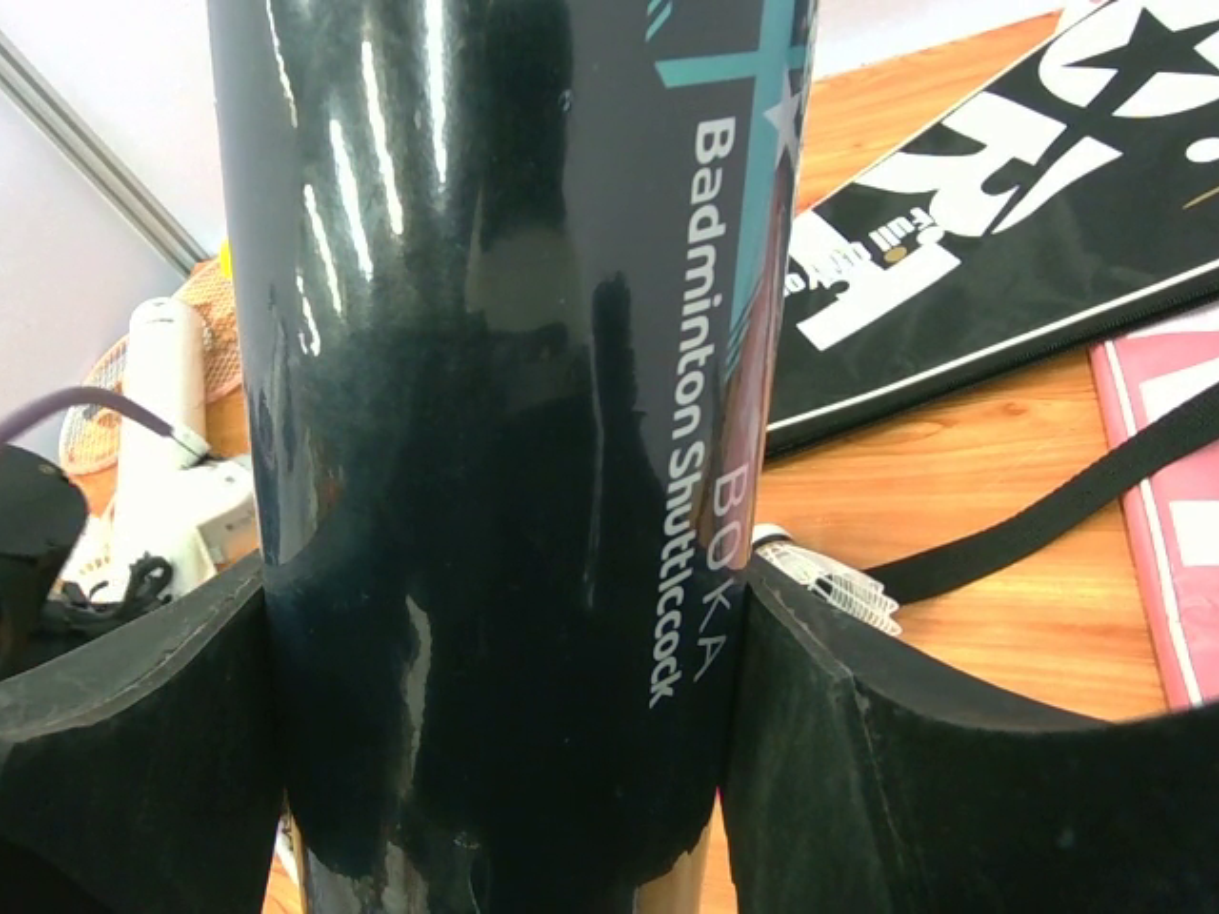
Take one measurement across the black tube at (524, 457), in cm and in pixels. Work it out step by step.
Actual span ≈ 5.8 cm
Edges: (256, 457), (759, 457)
Span in pixels = 759 - 256 = 503 px
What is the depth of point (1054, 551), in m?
0.332
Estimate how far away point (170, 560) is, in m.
0.392
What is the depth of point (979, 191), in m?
0.436
